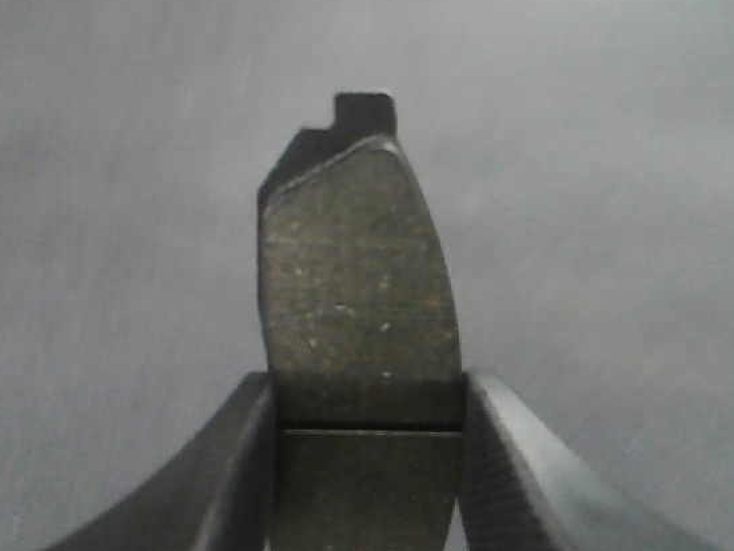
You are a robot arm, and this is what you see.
At what distance from the camera does the spot at pixel (417,231) appear? In cm, please. No need to be exact.
~12 centimetres

depth of the spot at pixel (490,512)
In cm, please. No need to be exact.
~10 centimetres

From where the camera sits, does the spot at pixel (586,235) lie nearer than the spot at pixel (62,384)? (yes/no)
No

Which one is deeper in the image, the spot at pixel (287,67) or the spot at pixel (425,207)?
The spot at pixel (287,67)

Tell me how far into the scene the spot at pixel (196,283) sits, measured from the camera. In cm, please. No need to be exact.
~39 centimetres

The spot at pixel (417,231) from the spot at pixel (490,512), distance? In cm, please. No need to be exact.
~5 centimetres

